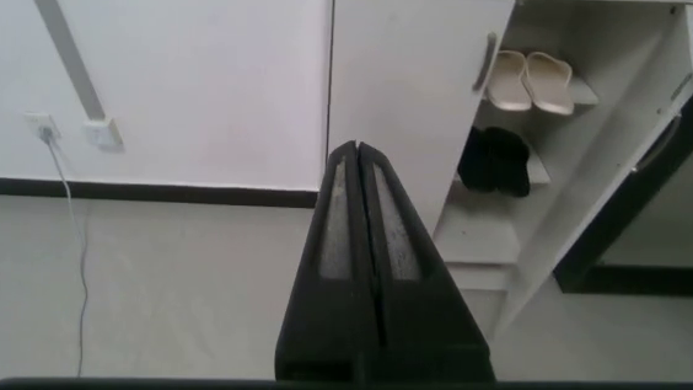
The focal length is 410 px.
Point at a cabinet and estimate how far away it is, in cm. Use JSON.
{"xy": [411, 83], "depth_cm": 58.9}
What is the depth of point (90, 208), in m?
1.156
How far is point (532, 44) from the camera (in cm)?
82.5
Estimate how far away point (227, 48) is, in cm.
84.5
